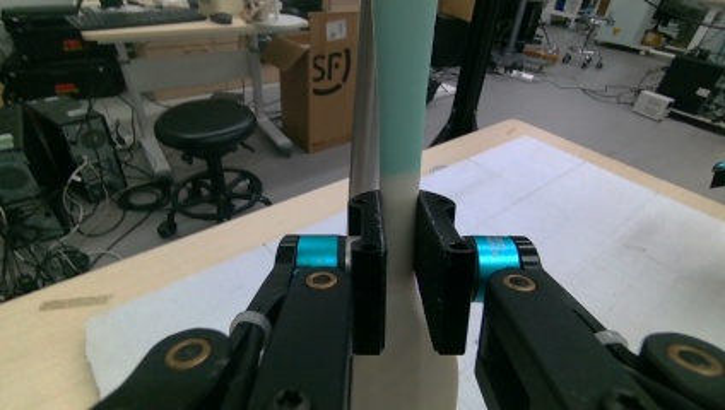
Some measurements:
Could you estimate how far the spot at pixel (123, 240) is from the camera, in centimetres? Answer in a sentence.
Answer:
The z-distance from the camera to the spot at pixel (123, 240) is 132.4 centimetres.
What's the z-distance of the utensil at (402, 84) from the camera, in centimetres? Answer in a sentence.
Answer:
The camera is separated from the utensil at (402, 84) by 8.8 centimetres.
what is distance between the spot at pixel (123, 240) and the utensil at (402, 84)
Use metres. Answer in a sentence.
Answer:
Going straight from the spot at pixel (123, 240) to the utensil at (402, 84) covers 1.517 metres.
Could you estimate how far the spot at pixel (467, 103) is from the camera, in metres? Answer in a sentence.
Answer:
From where the picture was taken, the spot at pixel (467, 103) is about 1.567 metres away.
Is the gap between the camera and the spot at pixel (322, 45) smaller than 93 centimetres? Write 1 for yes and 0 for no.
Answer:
0
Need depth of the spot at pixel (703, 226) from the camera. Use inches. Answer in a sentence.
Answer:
The spot at pixel (703, 226) lies at roughly 22.1 inches from the camera.
